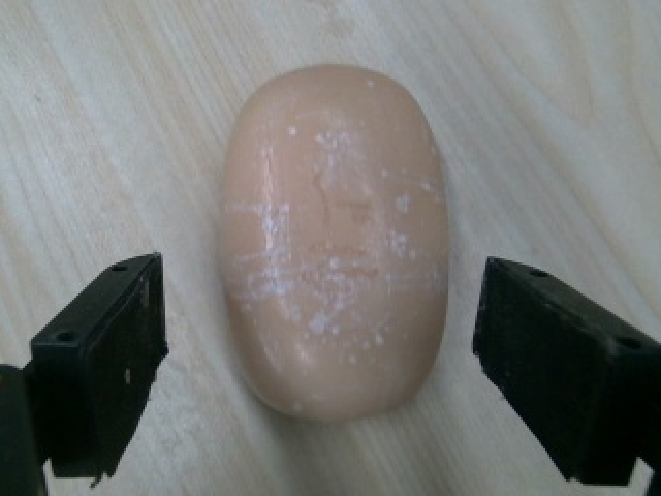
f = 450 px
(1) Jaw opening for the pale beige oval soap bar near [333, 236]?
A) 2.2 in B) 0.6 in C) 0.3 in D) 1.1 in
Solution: A
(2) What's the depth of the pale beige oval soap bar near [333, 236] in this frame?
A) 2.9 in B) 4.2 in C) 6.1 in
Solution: B
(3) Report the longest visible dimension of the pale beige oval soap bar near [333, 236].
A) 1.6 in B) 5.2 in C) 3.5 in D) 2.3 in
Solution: C
